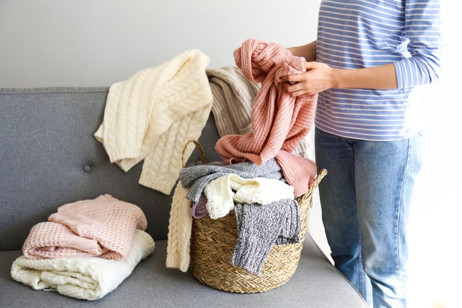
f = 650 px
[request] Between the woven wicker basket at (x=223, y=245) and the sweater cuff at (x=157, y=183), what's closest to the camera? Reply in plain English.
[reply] Looks like the woven wicker basket.
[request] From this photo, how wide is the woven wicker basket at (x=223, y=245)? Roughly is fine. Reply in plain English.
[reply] I'd put it at 0.3 m.
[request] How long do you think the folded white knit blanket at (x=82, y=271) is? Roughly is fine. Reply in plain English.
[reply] Maybe 0.4 m.
